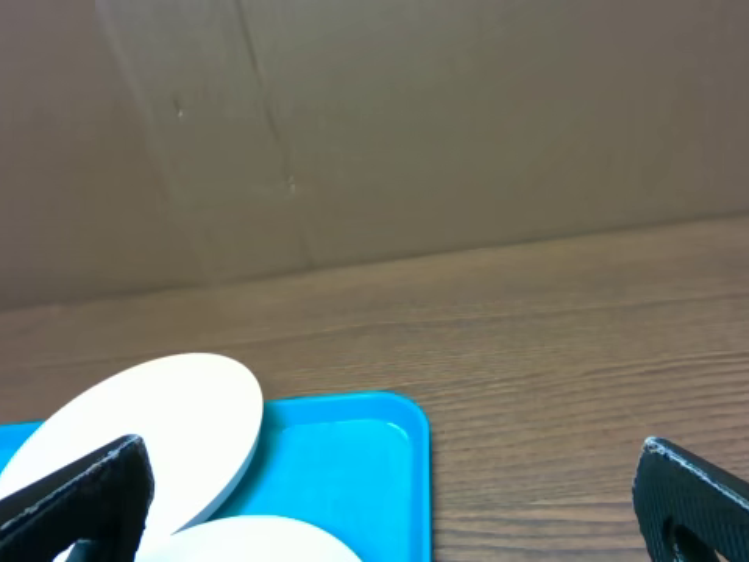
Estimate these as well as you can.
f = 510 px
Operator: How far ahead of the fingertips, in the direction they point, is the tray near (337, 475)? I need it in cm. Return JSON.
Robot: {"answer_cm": 17.6}
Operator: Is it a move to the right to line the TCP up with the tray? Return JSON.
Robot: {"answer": false}
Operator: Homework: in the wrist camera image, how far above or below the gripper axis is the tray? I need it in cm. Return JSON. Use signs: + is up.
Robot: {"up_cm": -18.3}
